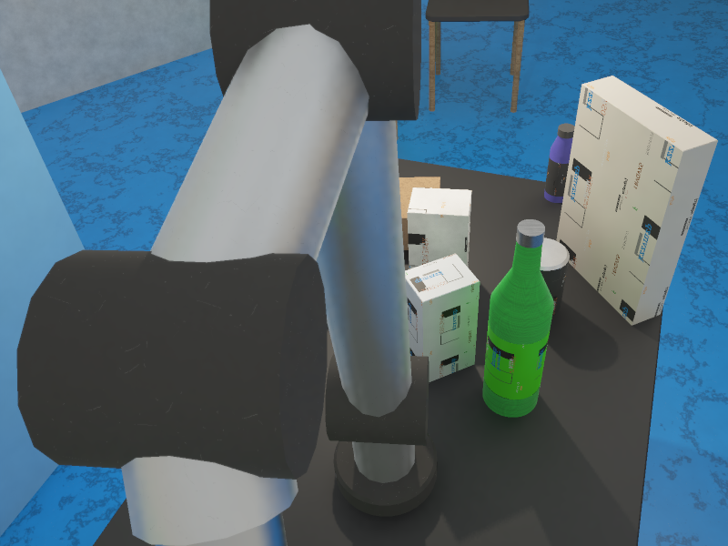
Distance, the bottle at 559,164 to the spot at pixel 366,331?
The spot at pixel 366,331 lies at a distance from the bottle at 559,164 of about 74.9 centimeters.
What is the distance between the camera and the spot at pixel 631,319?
In this image, the depth of the spot at pixel 631,319 is roughly 100.4 centimeters.
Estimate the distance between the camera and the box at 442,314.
The box at 442,314 appears at a camera distance of 87.1 centimeters.
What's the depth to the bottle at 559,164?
Measured from the camera, the bottle at 559,164 is 118.8 centimeters away.
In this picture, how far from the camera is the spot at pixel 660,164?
From the viewpoint of this photo, the spot at pixel 660,164 is 84.2 centimeters away.
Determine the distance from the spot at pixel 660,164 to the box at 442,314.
The actual distance between the spot at pixel 660,164 and the box at 442,314 is close to 33.7 centimeters.
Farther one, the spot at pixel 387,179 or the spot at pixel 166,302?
Between the spot at pixel 166,302 and the spot at pixel 387,179, the one that lies farther from the camera is the spot at pixel 387,179.
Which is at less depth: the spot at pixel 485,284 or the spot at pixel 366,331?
In the depth comparison of the spot at pixel 485,284 and the spot at pixel 366,331, the closer one is the spot at pixel 366,331.
